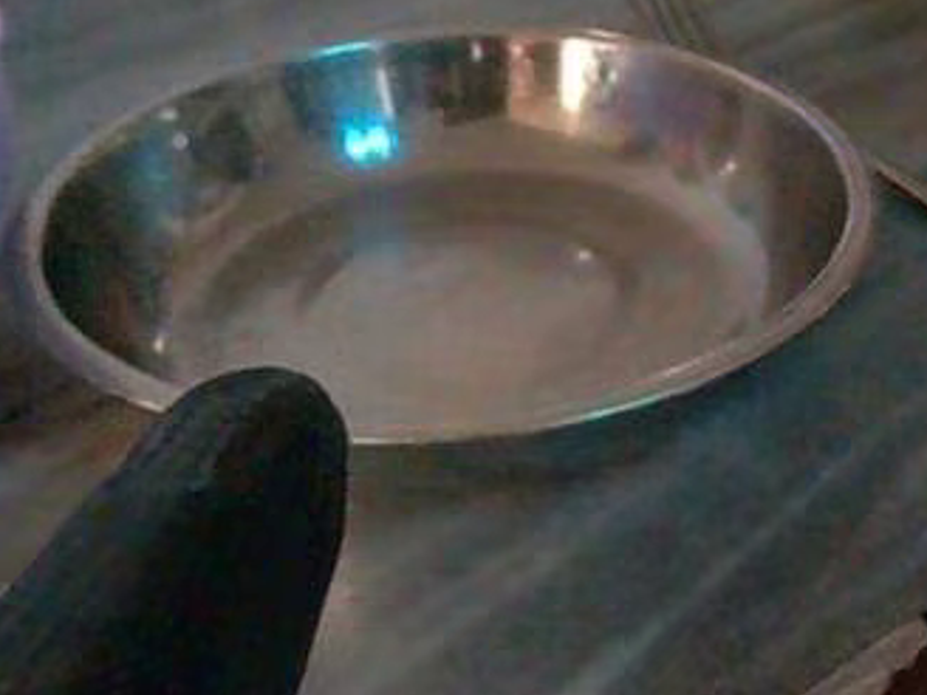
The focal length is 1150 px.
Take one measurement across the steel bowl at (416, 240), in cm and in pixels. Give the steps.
Actual size ≈ 15.6 cm
Edge pixels: (21, 271), (869, 206)
Size in pixels = sqrt((869 - 21)^2 + (271 - 206)^2) = 850 px
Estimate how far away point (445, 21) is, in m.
0.371
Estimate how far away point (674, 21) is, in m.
0.371
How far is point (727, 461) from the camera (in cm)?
20.3
